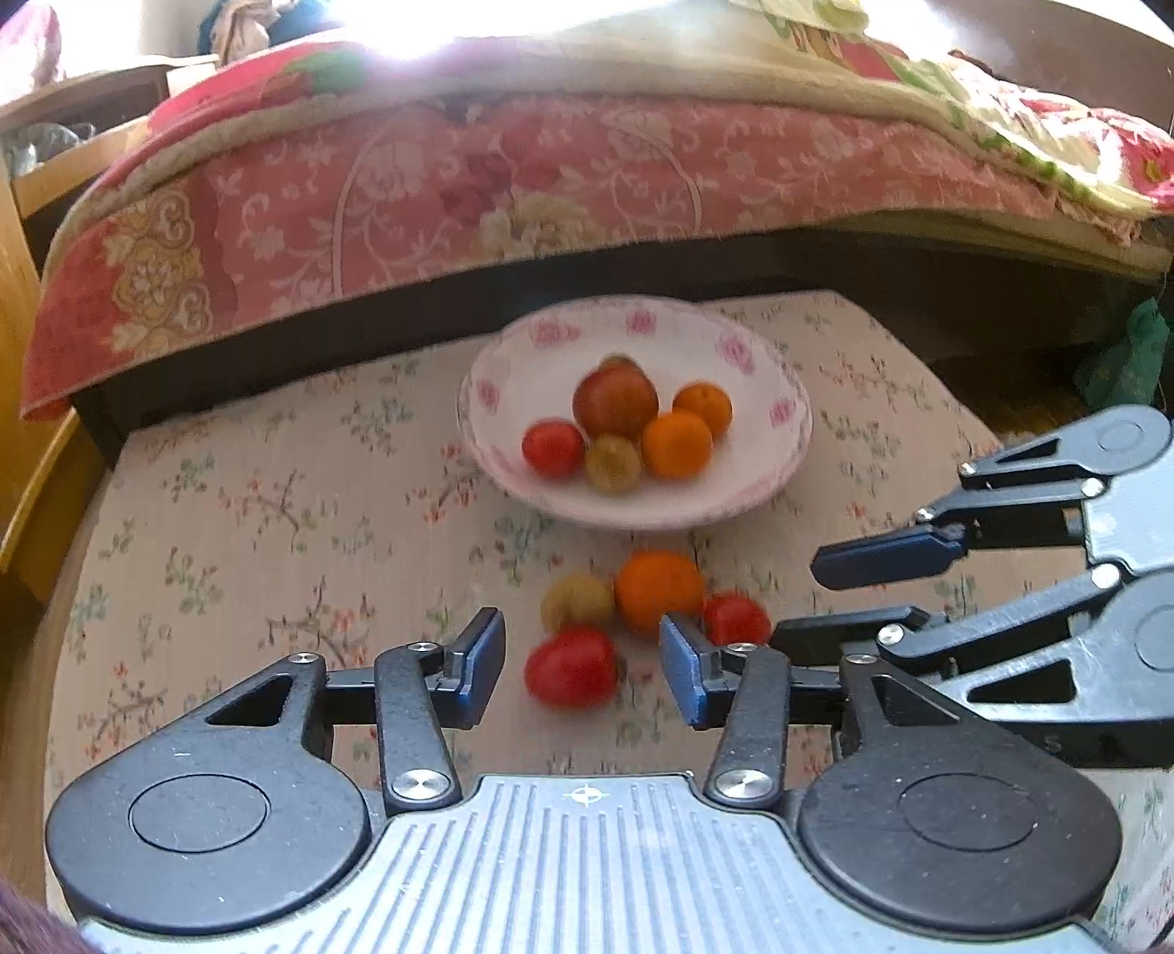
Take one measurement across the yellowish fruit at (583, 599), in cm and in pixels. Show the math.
Physical span: about 2.8 cm
Edge pixels: (541, 606), (613, 595)
Apparent span = sqrt((613 - 541)^2 + (606 - 595)^2) = 73 px
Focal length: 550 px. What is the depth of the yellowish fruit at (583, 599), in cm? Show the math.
Depth = focal length * physical span / apparent span = 550 * 2.8 / 73 = 21.1 cm
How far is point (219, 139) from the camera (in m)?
0.23
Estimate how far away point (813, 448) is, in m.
0.29
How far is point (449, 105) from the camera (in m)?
0.27
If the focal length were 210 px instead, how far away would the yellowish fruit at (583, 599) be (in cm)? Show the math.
Depth = focal length * physical span / apparent span = 210 * 2.8 / 73 = 8.1 cm
